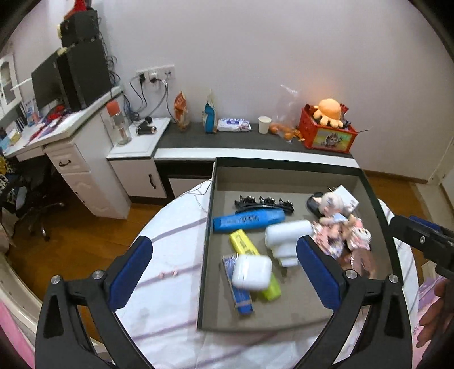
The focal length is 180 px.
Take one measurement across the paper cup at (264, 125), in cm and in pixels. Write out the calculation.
True size ≈ 11.0 cm
Edge pixels: (264, 115), (264, 134)
Size in pixels = 134 - 115 = 19 px
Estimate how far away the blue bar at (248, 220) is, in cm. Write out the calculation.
True size ≈ 2.6 cm
Edge pixels: (247, 211), (250, 229)
Size in pixels = √((250 - 247)² + (229 - 211)²) = 18 px
Depth = focal length · true size / size in pixels = 180 · 2.6 / 18 = 26.0 cm
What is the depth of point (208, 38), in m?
0.676
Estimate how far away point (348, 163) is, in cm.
83.0
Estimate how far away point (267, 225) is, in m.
0.240
